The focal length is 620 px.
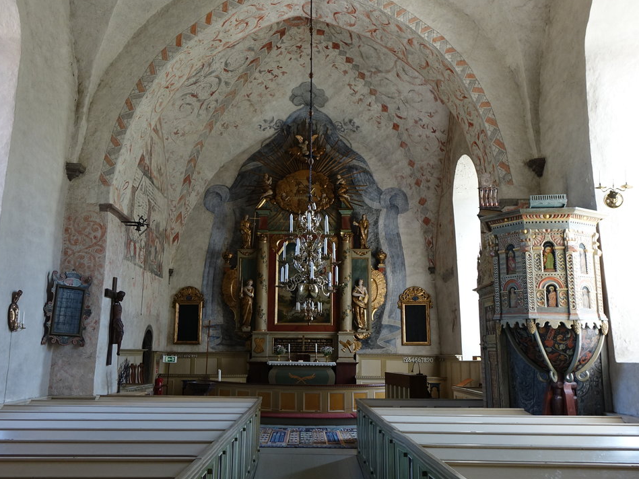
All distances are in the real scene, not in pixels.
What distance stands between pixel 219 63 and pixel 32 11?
4831 millimetres

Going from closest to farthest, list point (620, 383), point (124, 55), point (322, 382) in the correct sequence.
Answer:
1. point (620, 383)
2. point (124, 55)
3. point (322, 382)

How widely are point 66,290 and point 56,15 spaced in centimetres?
380

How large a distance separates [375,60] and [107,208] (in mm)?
6672

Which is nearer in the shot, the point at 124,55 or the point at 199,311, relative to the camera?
the point at 124,55

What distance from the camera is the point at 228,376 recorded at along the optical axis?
14.5 m

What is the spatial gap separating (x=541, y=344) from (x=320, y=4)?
6.84 meters

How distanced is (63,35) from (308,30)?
17.3 ft

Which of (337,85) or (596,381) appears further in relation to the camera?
(337,85)

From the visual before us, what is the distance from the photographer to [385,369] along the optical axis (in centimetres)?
1464

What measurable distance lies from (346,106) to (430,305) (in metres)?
5.13

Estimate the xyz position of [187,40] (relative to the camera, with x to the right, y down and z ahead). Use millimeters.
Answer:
(-2088, -3158, 9761)

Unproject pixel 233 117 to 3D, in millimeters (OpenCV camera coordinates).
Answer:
(-1996, -2851, 14440)

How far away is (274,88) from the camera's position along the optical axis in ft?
46.1

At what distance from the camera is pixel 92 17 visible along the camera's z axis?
9.08 m

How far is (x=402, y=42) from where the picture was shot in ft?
34.6

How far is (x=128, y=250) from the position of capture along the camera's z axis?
11.0 meters

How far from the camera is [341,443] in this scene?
8917 mm

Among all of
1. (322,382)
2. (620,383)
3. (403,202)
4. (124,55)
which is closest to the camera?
(620,383)

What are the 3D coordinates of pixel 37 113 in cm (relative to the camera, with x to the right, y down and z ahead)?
(-362, -162, 791)

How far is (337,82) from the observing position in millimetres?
14065

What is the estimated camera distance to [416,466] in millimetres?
3693

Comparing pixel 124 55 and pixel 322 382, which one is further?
pixel 322 382
